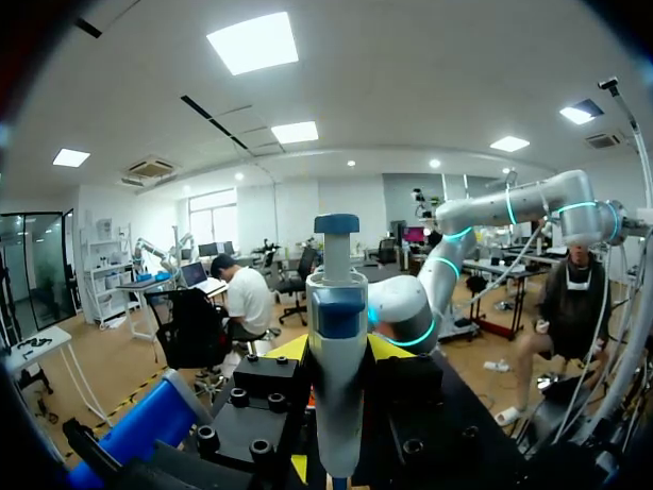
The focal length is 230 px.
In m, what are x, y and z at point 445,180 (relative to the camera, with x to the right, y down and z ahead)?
(3.120, -1.750, 5.233)

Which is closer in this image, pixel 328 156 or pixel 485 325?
pixel 485 325

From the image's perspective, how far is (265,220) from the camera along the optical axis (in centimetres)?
531.2

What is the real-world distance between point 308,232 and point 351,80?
3.822 meters

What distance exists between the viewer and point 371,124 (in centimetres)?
280.5

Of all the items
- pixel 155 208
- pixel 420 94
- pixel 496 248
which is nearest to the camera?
pixel 420 94

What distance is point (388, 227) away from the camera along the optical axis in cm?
531.2

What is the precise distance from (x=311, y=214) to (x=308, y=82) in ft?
11.923

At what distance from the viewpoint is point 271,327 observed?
274.0cm

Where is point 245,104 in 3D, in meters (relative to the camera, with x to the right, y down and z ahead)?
(-0.889, -1.515, 1.981)

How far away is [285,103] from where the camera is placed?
2.110 m

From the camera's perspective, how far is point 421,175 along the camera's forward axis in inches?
206.69

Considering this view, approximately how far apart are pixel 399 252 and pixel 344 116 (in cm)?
333.1

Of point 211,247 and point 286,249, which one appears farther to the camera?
point 211,247

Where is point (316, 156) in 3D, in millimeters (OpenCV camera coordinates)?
(-188, -1570, 3806)

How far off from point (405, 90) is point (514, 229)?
13.752ft

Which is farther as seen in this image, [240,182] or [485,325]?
[240,182]

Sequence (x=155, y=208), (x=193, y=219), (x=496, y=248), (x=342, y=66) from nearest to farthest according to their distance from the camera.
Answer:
1. (x=342, y=66)
2. (x=496, y=248)
3. (x=155, y=208)
4. (x=193, y=219)

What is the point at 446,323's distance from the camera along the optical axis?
212.3cm

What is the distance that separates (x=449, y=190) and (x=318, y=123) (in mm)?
4202

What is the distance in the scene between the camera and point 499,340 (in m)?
1.652

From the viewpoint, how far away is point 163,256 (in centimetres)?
217.1

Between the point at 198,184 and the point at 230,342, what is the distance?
4217 millimetres
